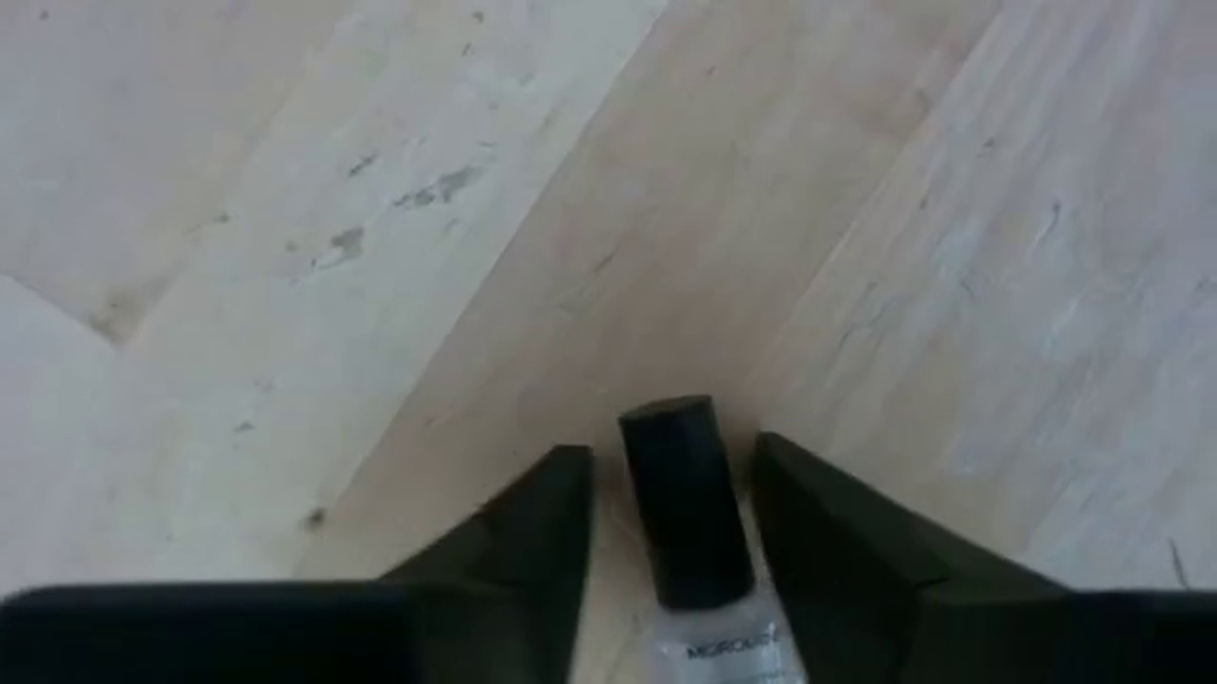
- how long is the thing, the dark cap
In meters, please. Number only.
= 0.032
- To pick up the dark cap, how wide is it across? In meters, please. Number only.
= 0.014
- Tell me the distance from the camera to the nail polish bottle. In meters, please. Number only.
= 0.103
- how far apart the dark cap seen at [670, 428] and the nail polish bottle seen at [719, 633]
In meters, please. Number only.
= 0.039
